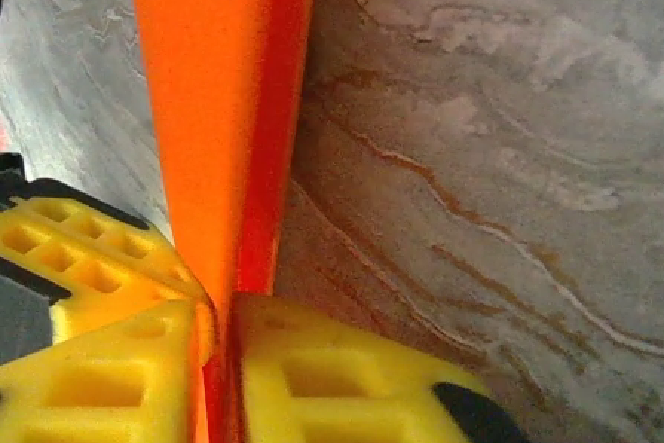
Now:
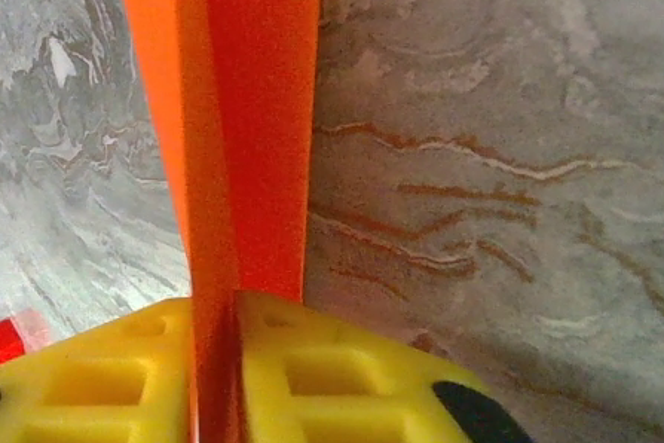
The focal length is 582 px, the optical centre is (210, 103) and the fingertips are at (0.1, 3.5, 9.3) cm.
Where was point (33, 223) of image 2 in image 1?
[10, 47]
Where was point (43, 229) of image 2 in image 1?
[20, 59]
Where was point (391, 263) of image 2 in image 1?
[390, 304]
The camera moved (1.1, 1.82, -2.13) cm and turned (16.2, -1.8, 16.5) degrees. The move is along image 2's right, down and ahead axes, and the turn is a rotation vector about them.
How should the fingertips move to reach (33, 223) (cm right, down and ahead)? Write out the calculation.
Same point in image 1: (10, 47)
Lens distortion: small
Corrected for the turn = (10, 47) rotated by (-16.2, 1.8, -16.5) degrees = (41, 269)
Shift in y = 269 - 223 = 46 px
Pixels from centre = 269 - 103 = 166 px
Depth = (focal length * move down - pixels from centre * move ahead) / shift = (582 * 1.82 - 166 * (-2.13)) / 46 = (1059.24 - (-353.58)) / 46 = 1412.82 / 46 = 30.7 cm
Right of the camera = (x - centre x) * depth / focal length = (33 - 210) * 30.7 / 582 = -9.3 cm
Down from the camera = (y - centre y) * depth / focal length = (223 - 103) * 30.7 / 582 = 6.3 cm
Offset = (right, down, depth) - fingertips = (-9.3, 6.3, 30.7) - (0.1, 3.5, 9.3) = (-9.4, 2.8, 21.4) cm
Between the fingers? no
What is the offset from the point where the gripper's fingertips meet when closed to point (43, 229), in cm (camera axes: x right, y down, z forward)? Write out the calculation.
Same point in image 1: (20, 59)
Lens distortion: small
Corrected for the turn = (20, 59) rotated by (-16.2, 1.8, -16.5) degrees = (53, 278)
Shift in y = 278 - 229 = 49 px
Pixels from centre = 278 - 103 = 175 px
Depth = (focal length * move down - pixels from centre * move ahead) / shift = (582 * 1.82 - 175 * (-2.13)) / 49 = (1059.24 - (-372.75)) / 49 = 1431.99 / 49 = 29.2 cm
Right of the camera = (x - centre x) * depth / focal length = (43 - 210) * 29.2 / 582 = -8.4 cm
Down from the camera = (y - centre y) * depth / focal length = (229 - 103) * 29.2 / 582 = 6.3 cm
Offset = (right, down, depth) - fingertips = (-8.4, 6.3, 29.2) - (0.1, 3.5, 9.3) = (-8.5, 2.8, 19.9) cm
Between the fingers? no
